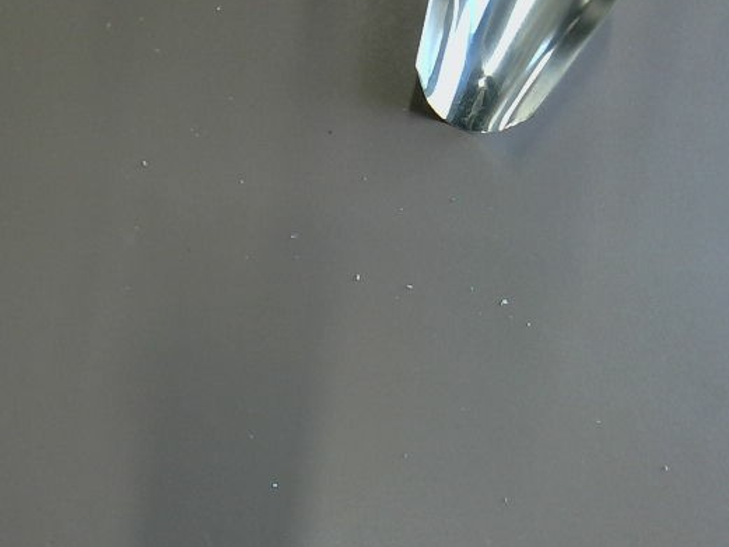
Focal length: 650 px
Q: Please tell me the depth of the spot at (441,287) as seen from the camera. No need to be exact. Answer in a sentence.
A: The camera sees the spot at (441,287) at a depth of 36 cm.
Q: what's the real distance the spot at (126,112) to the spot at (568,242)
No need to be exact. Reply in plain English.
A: Straight-line distance, the spot at (126,112) to the spot at (568,242): 26 cm.
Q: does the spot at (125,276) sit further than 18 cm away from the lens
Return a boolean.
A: True
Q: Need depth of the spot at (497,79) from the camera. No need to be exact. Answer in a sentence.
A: The camera is separated from the spot at (497,79) by 35 cm.
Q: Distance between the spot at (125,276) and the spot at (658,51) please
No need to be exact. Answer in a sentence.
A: Going straight from the spot at (125,276) to the spot at (658,51) covers 32 cm.
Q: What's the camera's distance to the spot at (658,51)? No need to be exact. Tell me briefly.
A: The scene depth at the spot at (658,51) is 37 cm.
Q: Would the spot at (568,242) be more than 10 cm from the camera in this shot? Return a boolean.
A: True
